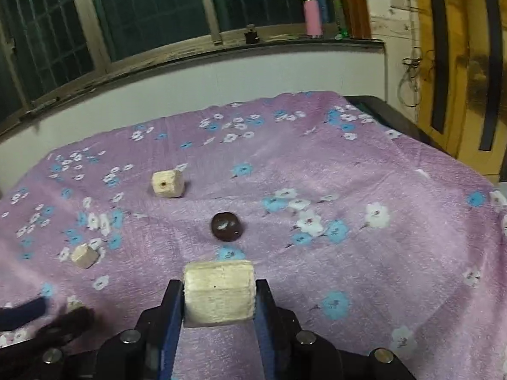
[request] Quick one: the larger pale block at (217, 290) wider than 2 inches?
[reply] No.
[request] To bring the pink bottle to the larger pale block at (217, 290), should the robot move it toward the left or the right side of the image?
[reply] Left.
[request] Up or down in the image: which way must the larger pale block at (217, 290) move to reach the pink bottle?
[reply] Up.
